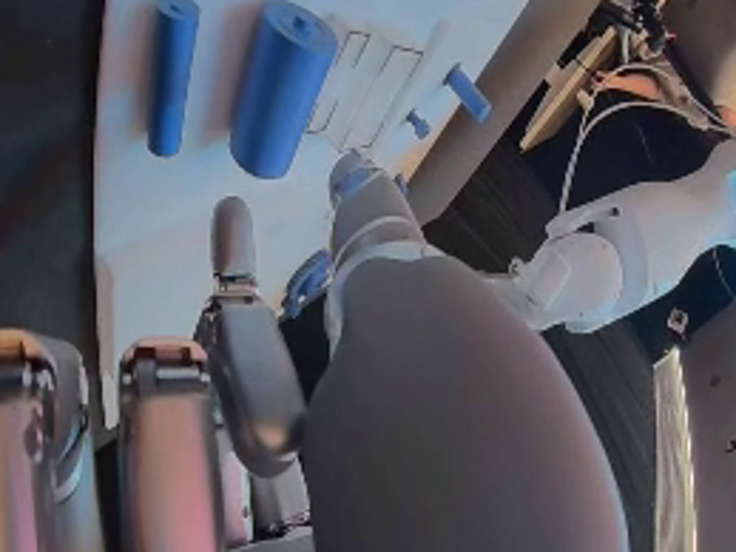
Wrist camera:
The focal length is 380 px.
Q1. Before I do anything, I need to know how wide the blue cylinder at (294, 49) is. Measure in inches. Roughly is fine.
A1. Approx. 1 inch

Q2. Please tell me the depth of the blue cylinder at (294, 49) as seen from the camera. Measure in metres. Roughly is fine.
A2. Approx. 0.13 metres

